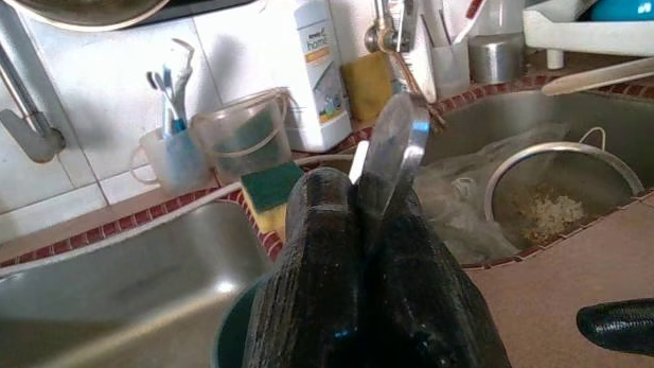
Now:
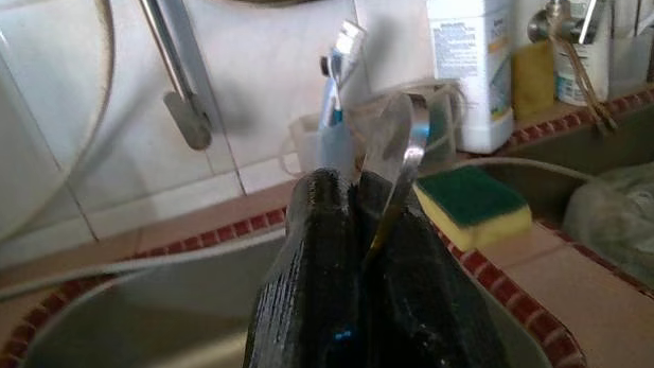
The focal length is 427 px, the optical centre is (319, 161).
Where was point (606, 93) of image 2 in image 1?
[434, 94]
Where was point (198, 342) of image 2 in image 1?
[58, 347]
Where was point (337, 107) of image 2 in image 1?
[175, 118]
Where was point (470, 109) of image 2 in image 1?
[301, 113]
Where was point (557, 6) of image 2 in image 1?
[381, 21]
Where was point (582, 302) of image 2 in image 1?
hidden
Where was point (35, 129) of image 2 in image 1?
out of view
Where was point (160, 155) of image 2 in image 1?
[16, 171]
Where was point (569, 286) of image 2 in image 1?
hidden
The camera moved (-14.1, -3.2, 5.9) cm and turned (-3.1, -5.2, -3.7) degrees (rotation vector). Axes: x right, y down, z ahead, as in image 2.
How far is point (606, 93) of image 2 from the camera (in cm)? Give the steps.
In image 1: (434, 94)
Lens distortion: small
Corrected for the turn = (434, 94) rotated by (3.1, 5.2, 3.7) degrees = (483, 77)
Shift in x = 483 - 606 = -123 px
Pixels from centre = 483 - 319 = 164 px
Depth = (focal length * move right - pixels from centre * move ahead) / shift = (427 * (-14.1) - 164 * 5.9) / (-123) = (-6020.7 - 967.6) / (-123) = -6988.3 / (-123) = 56.8 cm
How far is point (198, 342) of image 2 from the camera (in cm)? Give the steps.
In image 1: (58, 347)
Lens distortion: small
Corrected for the turn = (58, 347) rotated by (3.1, 5.2, 3.7) degrees = (103, 297)
Shift in x = 103 - 198 = -95 px
Pixels from centre = 103 - 319 = -216 px
Depth = (focal length * move right - pixels from centre * move ahead) / shift = (427 * (-14.1) - (-216) * 5.9) / (-95) = (-6020.7 - (-1274.4)) / (-95) = -4746.3 / (-95) = 50.0 cm
